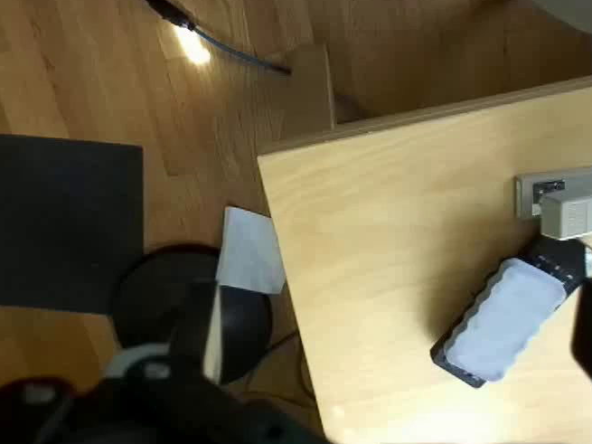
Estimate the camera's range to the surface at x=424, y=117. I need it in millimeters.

Somewhere near 538 mm.

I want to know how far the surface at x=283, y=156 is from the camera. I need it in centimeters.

Close to 53.6 cm.

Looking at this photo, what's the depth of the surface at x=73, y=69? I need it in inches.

Depth: 49.5 in.

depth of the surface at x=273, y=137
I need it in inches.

51.1 in, roughly.

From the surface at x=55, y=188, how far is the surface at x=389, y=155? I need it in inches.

My estimate is 38.7 in.

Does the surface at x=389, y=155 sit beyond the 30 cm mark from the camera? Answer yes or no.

yes

